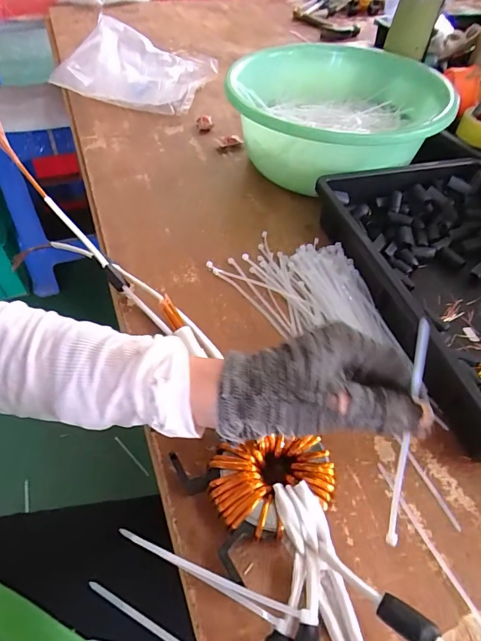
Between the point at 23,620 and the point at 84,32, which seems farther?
the point at 84,32

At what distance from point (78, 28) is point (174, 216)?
797 mm

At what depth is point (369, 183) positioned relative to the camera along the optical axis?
1.704 feet

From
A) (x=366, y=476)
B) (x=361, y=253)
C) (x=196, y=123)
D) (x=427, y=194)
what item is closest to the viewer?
(x=366, y=476)

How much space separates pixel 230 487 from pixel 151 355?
11.1 cm

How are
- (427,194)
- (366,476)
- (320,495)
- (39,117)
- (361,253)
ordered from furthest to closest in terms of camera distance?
(39,117), (427,194), (361,253), (366,476), (320,495)

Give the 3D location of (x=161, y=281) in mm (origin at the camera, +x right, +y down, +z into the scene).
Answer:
(-90, -45, 451)

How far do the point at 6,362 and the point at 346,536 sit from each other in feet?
0.888

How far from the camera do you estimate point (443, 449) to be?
1.114ft

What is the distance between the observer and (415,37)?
0.709 metres

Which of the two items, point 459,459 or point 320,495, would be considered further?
point 459,459

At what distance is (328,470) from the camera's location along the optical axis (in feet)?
0.915

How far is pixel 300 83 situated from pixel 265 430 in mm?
668

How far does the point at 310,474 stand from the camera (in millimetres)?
277

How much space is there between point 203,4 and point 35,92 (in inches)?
22.53

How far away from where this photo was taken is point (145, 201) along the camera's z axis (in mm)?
558

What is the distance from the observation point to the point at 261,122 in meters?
0.480

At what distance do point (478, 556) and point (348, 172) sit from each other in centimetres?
42.3

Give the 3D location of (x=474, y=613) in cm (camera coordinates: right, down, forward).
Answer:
(15.8, 19.8, 26.7)

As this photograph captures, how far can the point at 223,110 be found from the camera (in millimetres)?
730

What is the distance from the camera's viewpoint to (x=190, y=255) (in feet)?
1.589

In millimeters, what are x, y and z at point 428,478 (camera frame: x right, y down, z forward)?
(154, 130, 324)

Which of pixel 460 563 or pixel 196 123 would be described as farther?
pixel 196 123
